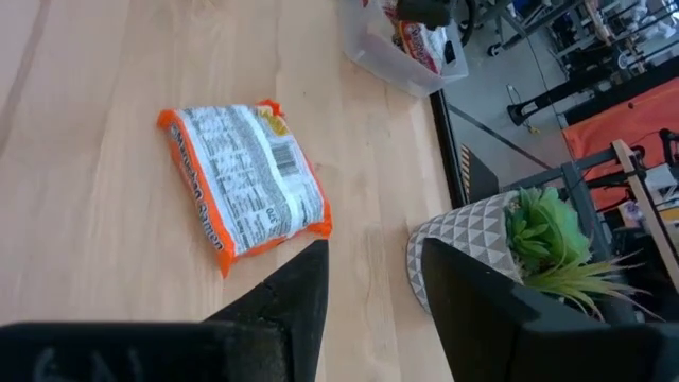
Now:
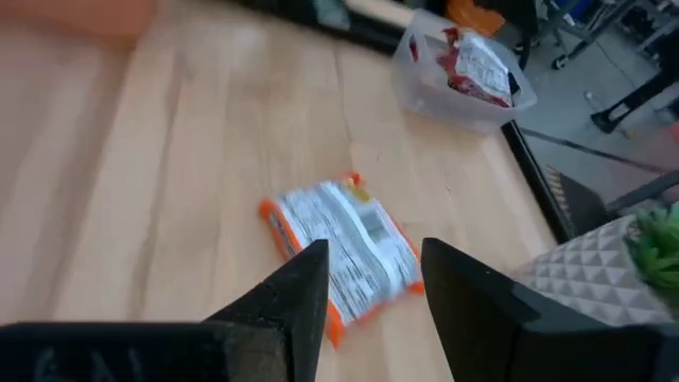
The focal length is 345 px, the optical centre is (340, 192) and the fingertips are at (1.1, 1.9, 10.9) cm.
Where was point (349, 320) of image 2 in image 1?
[242, 249]
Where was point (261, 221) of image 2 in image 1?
[159, 132]
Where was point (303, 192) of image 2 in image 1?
[214, 112]
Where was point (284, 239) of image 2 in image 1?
[183, 155]
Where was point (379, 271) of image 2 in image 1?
[282, 205]
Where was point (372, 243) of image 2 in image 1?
[280, 177]
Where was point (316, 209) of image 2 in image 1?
[225, 132]
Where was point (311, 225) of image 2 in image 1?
[216, 147]
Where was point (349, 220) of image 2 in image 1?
[260, 149]
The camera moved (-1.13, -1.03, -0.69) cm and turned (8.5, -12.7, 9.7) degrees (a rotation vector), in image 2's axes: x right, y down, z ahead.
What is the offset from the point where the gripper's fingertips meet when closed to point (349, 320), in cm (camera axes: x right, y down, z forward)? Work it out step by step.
Match in image 1: (242, 249)
Lens distortion: small
Without the rotation = (242, 249) rotated by (-8.5, 12.7, -9.7) degrees = (334, 310)
Shift in x = 334 - 349 = -15 px
Pixels from centre = 334 - 340 = -6 px
Depth = (focal length * move right - pixels from centre * move ahead) / shift = (345 * (-1.13) - (-6) * (-0.69)) / (-15) = (-389.85 - 4.14) / (-15) = -393.99 / (-15) = 26.3 cm
Right of the camera = (x - centre x) * depth / focal length = (349 - 340) * 26.3 / 345 = 0.7 cm
Down from the camera = (y - centre y) * depth / focal length = (320 - 192) * 26.3 / 345 = 9.8 cm
From the fingertips = (right, down, depth) - fingertips = (0.7, 9.8, 26.3) - (1.1, 1.9, 10.9) = (-0.4, 7.9, 15.4) cm
Between the fingers? no
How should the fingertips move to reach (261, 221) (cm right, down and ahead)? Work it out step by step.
Match in image 1: (159, 132)
Lens distortion: small
Without the rotation = (159, 132) rotated by (-8.5, 12.7, -9.7) degrees = (246, 209)
Shift in x = 246 - 261 = -15 px
Pixels from centre = 246 - 340 = -94 px
Depth = (focal length * move right - pixels from centre * move ahead) / shift = (345 * (-1.13) - (-94) * (-0.69)) / (-15) = (-389.85 - 64.86) / (-15) = -454.71 / (-15) = 30.3 cm
Right of the camera = (x - centre x) * depth / focal length = (261 - 340) * 30.3 / 345 = -6.9 cm
Down from the camera = (y - centre y) * depth / focal length = (221 - 192) * 30.3 / 345 = 2.5 cm
From the fingertips = (right, down, depth) - fingertips = (-6.9, 2.5, 30.3) - (1.1, 1.9, 10.9) = (-8.0, 0.6, 19.4) cm
Between the fingers? no
